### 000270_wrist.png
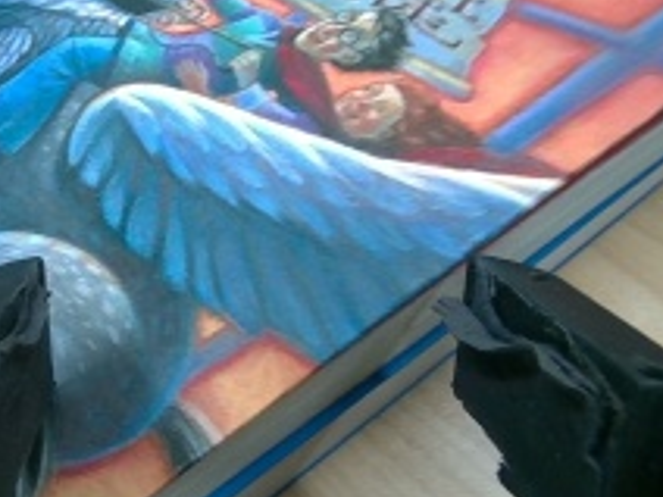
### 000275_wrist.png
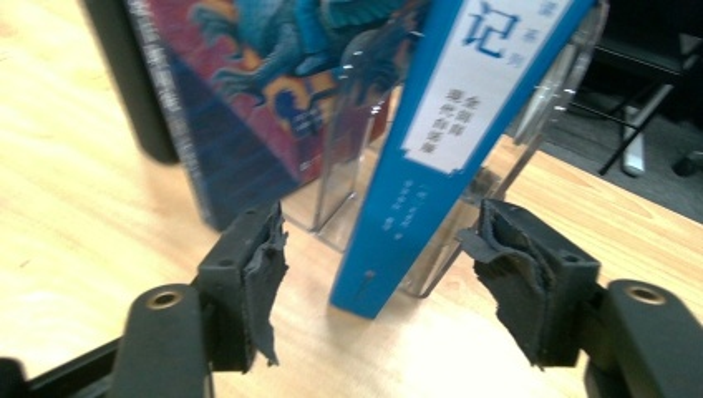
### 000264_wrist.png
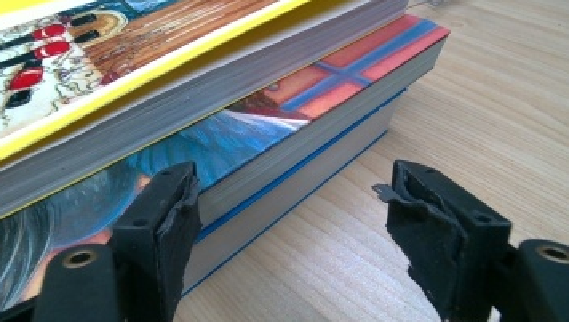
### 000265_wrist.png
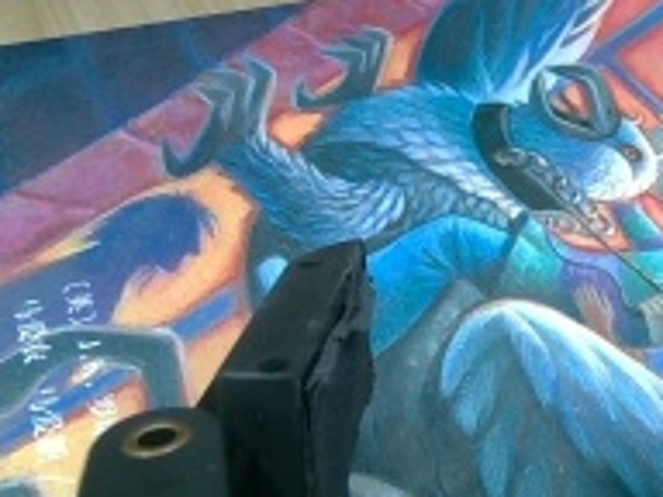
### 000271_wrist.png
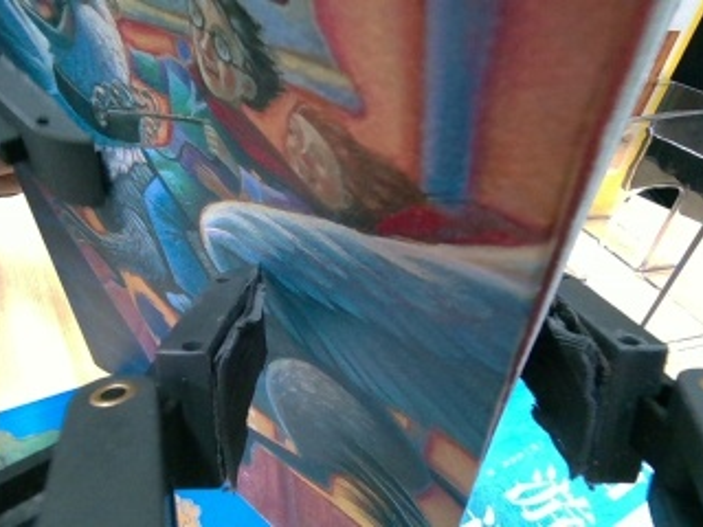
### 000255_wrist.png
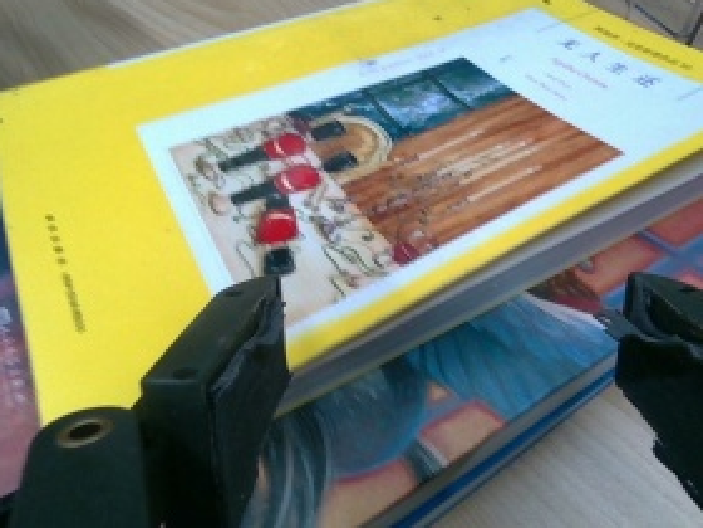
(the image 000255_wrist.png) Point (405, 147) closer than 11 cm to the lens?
no
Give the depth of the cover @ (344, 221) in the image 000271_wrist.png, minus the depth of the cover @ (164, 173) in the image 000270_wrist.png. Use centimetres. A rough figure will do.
-3
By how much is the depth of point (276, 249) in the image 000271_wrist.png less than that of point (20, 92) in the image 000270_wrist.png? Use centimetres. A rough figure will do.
4
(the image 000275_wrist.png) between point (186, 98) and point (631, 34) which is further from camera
point (631, 34)
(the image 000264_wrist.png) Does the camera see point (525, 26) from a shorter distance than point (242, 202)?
no
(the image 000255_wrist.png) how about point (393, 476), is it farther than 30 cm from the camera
no
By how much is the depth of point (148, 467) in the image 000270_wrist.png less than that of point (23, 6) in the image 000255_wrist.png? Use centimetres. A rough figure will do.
26
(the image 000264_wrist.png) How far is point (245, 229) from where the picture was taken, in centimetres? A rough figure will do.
14
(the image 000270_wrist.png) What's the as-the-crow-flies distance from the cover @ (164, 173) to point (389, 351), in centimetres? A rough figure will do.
5
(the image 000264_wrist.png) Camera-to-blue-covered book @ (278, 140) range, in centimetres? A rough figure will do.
12
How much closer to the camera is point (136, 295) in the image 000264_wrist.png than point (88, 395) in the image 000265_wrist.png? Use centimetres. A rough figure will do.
5
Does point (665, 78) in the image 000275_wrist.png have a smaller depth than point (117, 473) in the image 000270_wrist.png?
no
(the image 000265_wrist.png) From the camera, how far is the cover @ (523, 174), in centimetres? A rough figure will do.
14
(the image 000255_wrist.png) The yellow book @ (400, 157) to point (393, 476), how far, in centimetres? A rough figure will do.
9
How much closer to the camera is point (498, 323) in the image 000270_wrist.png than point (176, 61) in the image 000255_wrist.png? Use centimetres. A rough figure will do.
11
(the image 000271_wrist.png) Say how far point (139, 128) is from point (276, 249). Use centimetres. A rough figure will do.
6
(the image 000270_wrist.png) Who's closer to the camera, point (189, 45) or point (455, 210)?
point (455, 210)
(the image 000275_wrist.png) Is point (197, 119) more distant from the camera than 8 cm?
yes
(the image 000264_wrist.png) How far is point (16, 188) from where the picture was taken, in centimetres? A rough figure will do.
10
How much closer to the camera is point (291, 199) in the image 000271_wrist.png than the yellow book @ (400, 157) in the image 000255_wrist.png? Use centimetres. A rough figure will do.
7
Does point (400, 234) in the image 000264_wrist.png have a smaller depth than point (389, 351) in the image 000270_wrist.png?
yes
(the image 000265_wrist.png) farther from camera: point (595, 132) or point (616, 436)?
point (595, 132)
